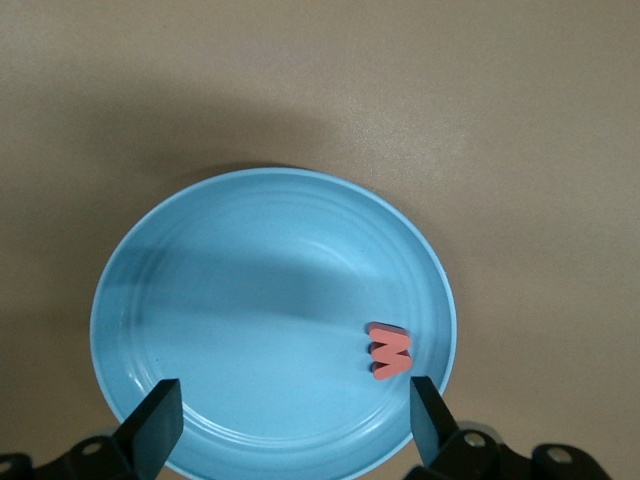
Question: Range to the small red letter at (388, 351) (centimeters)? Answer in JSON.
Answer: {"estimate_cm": 23.0}

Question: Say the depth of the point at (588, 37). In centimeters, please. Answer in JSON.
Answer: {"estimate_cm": 20.5}

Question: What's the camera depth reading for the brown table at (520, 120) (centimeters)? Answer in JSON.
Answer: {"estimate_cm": 21.4}

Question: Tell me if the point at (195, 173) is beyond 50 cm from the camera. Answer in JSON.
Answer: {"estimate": false}

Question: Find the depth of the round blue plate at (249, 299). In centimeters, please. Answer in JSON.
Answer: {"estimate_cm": 22.5}

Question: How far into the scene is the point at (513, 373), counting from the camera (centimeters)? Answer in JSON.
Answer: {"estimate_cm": 25.5}

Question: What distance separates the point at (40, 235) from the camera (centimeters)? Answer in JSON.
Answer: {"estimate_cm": 21.1}

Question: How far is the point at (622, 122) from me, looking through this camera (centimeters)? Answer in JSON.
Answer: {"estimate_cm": 21.8}

